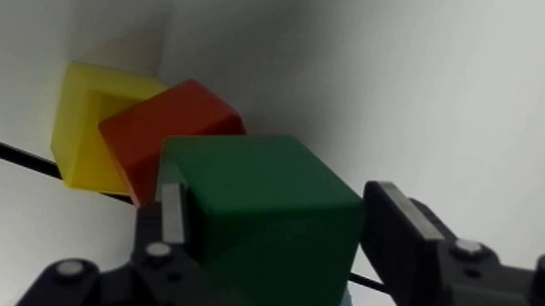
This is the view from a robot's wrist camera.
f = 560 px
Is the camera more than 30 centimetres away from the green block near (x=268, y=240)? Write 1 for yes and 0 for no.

0

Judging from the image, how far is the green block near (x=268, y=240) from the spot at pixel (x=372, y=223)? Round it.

3 centimetres

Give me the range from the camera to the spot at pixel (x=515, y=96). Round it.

44 centimetres

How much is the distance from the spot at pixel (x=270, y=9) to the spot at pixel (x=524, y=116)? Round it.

23 centimetres

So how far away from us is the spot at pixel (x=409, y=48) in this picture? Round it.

38 centimetres

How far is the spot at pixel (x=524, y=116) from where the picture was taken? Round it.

45 centimetres

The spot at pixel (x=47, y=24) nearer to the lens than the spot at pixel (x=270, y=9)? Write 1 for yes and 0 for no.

1

